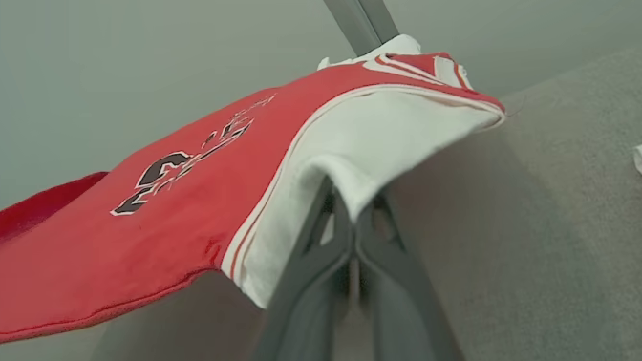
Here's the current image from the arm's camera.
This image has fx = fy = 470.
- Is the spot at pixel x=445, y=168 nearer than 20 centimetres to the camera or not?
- No.
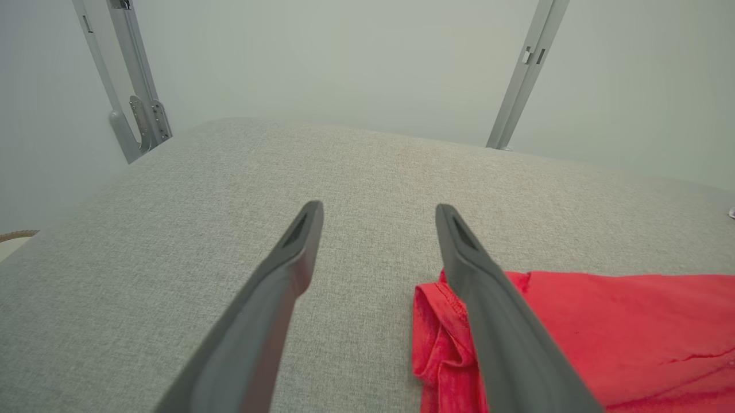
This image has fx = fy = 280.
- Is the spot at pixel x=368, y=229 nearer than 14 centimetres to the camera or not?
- No.
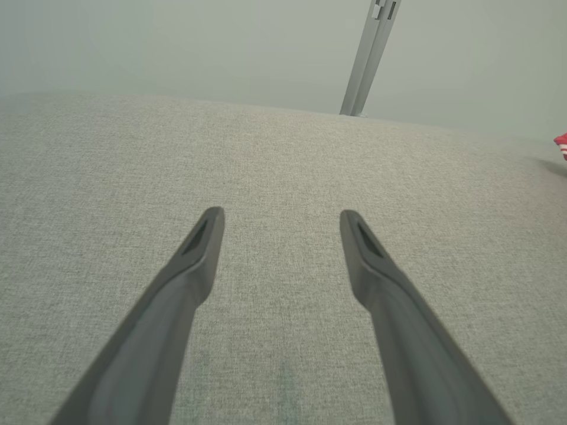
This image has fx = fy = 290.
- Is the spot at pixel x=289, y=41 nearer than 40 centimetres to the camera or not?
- No.
